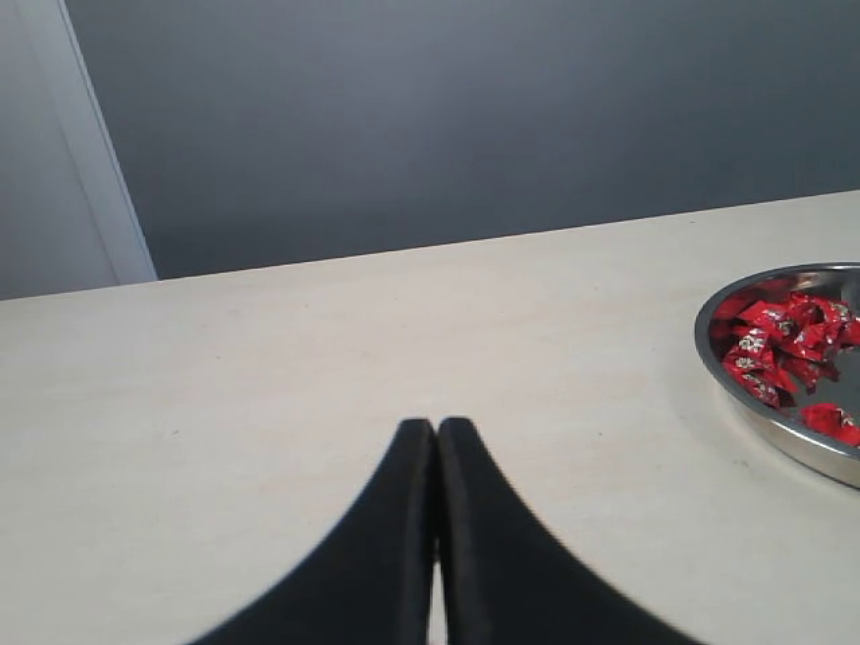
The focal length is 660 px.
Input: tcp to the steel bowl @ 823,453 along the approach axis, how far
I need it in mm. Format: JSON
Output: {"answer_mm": 202}
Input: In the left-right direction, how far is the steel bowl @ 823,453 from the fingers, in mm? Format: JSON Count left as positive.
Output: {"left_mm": -209}
